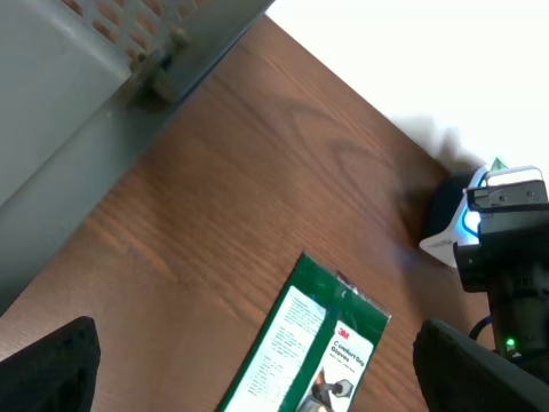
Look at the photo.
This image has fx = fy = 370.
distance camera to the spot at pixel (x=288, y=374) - 0.387 metres
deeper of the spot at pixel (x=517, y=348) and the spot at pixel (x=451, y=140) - the spot at pixel (x=451, y=140)
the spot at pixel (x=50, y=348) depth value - 0.073 metres
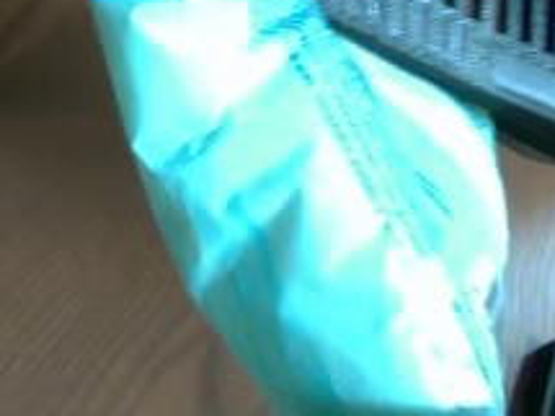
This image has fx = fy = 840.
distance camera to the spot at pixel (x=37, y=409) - 0.386 metres
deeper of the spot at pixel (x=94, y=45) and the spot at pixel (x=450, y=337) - the spot at pixel (x=94, y=45)
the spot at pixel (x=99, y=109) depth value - 0.482 metres
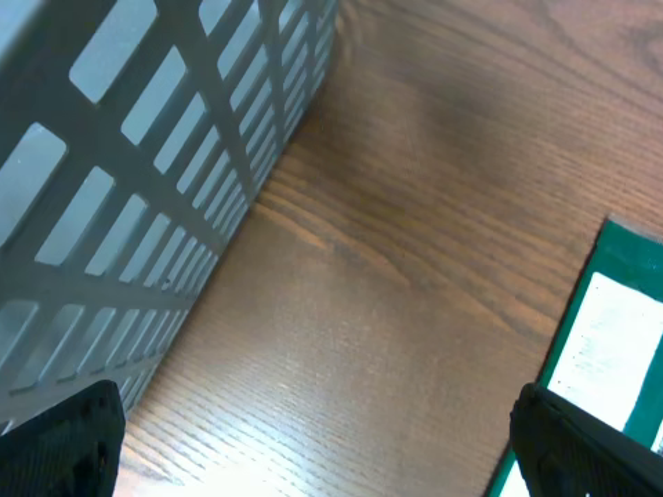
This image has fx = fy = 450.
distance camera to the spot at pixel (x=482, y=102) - 0.343 metres
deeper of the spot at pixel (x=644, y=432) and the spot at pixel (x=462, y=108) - the spot at pixel (x=462, y=108)
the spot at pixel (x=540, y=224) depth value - 0.324 metres
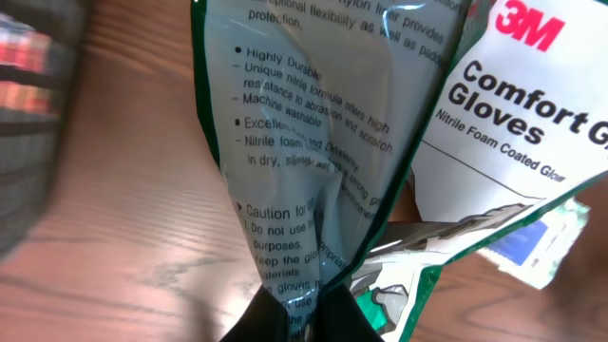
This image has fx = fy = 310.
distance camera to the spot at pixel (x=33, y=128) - 0.237 metres
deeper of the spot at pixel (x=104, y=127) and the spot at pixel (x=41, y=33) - the spot at pixel (x=104, y=127)
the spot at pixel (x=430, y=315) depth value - 0.418 metres
